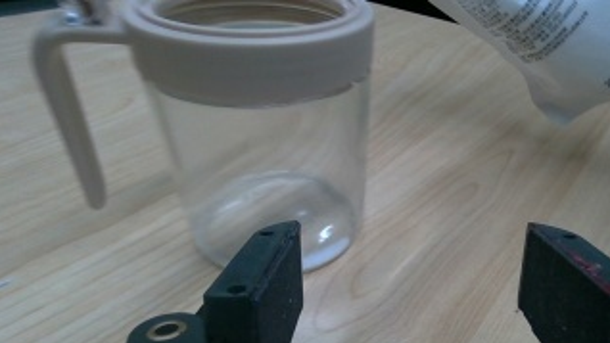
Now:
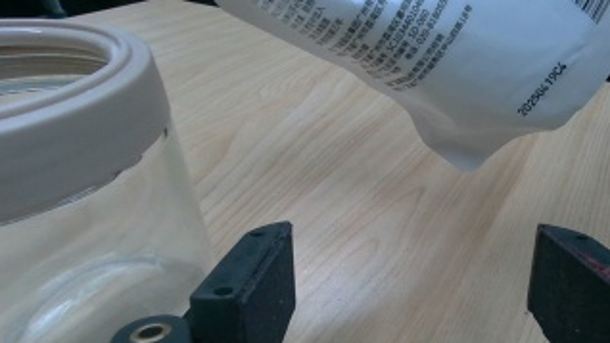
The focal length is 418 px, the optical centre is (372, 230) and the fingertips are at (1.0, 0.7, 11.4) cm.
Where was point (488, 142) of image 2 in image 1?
[579, 105]
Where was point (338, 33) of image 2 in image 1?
[503, 21]
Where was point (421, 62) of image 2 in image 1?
[549, 44]
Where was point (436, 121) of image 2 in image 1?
[547, 87]
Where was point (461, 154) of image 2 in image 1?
[558, 112]
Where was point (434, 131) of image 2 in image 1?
[543, 94]
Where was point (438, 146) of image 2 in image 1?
[543, 105]
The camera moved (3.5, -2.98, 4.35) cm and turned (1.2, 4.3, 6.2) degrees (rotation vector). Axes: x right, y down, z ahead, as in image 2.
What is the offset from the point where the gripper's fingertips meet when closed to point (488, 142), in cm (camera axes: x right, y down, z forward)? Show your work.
In image 1: (579, 105)
Lens distortion: small
Corrected for the turn = (579, 105) rotated by (-1.2, -4.3, -6.2) degrees = (527, 99)
Disparity in y = 99 - 142 = -43 px
Pixels from centre = 99 - 230 = -131 px
Depth = (focal length * move down - pixels from centre * move ahead) / disparity = (418 * (-2.98) - (-131) * 4.35) / (-43) = (-1245.64 - (-569.85)) / (-43) = -675.79 / (-43) = 15.7 cm
Right of the camera = (x - centre x) * depth / focal length = (488 - 372) * 15.7 / 418 = 4.4 cm
Down from the camera = (y - centre y) * depth / focal length = (142 - 230) * 15.7 / 418 = -3.3 cm
Offset = (right, down, depth) - fingertips = (4.4, -3.3, 15.7) - (1.0, 0.7, 11.4) = (3.4, -4.0, 4.3) cm
Between the fingers? no
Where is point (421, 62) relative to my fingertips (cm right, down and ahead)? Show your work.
In image 1: (549, 44)
Lens distortion: small
Corrected for the turn = (549, 44) rotated by (-1.2, -4.3, -6.2) degrees = (492, 43)
Disparity in x = 492 - 421 = 71 px
Pixels from centre = 492 - 372 = 120 px
Depth = (focal length * move right - pixels from centre * move ahead) / disparity = (418 * 3.5 - 120 * 4.35) / 71 = (1463 - 522) / 71 = 941 / 71 = 13.3 cm
Right of the camera = (x - centre x) * depth / focal length = (421 - 372) * 13.3 / 418 = 1.6 cm
Down from the camera = (y - centre y) * depth / focal length = (62 - 230) * 13.3 / 418 = -5.3 cm
Offset = (right, down, depth) - fingertips = (1.6, -5.3, 13.3) - (1.0, 0.7, 11.4) = (0.6, -6.0, 1.9) cm
Between the fingers? no
